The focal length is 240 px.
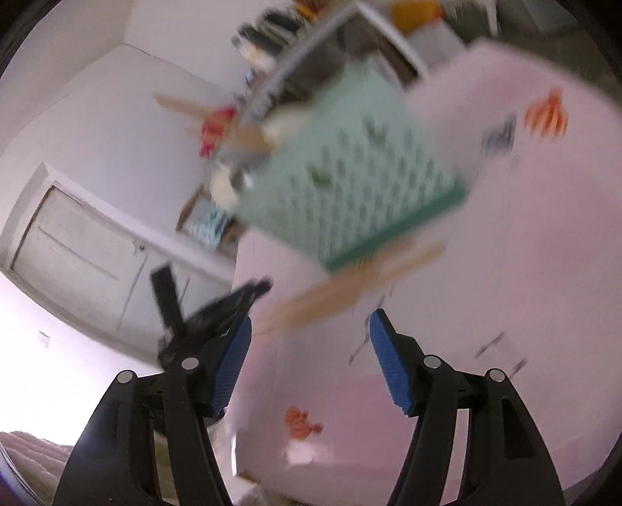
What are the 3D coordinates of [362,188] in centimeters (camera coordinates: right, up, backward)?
(4.5, 5.7, -18.9)

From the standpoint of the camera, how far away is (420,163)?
16.3cm

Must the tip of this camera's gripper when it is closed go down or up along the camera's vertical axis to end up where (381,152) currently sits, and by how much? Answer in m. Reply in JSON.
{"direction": "up", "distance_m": 0.114}

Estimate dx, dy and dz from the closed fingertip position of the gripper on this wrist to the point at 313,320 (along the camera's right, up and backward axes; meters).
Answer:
(0.006, -0.038, -0.144)

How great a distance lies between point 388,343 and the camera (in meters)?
0.088

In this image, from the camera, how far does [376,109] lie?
0.133m

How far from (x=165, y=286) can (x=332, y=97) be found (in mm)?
244

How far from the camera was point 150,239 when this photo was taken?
149.8 centimetres

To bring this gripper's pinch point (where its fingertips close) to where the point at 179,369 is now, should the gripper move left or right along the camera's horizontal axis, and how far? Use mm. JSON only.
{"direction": "left", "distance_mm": 46}

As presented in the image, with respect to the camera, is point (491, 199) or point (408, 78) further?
point (408, 78)

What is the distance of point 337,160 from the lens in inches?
6.68

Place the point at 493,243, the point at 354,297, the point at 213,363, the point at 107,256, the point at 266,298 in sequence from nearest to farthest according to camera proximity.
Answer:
the point at 213,363 → the point at 493,243 → the point at 354,297 → the point at 266,298 → the point at 107,256

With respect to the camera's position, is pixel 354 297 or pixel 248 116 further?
pixel 248 116

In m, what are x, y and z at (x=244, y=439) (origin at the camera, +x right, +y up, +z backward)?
(-0.088, -0.254, -0.254)

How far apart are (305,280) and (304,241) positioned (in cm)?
9.2

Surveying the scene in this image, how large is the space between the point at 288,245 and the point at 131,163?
1813 mm

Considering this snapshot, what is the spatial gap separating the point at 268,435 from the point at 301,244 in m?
0.234

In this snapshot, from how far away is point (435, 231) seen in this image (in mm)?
195

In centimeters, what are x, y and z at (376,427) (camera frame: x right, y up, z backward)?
(5.4, -13.3, -14.8)

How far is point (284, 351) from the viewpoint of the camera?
287mm

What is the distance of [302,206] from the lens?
0.209 metres

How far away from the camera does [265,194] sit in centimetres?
20.0

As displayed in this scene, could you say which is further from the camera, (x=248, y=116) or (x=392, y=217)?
(x=248, y=116)

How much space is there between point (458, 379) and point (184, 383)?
9.1 cm

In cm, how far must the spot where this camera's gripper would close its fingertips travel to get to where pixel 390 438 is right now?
11.6

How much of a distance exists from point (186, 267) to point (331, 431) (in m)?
1.855

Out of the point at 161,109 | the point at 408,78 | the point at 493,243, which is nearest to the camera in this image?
the point at 493,243
